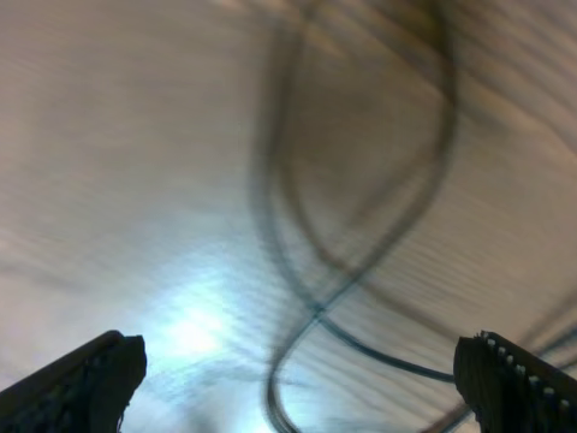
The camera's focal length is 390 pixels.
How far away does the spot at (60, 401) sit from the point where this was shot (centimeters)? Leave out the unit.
6.7
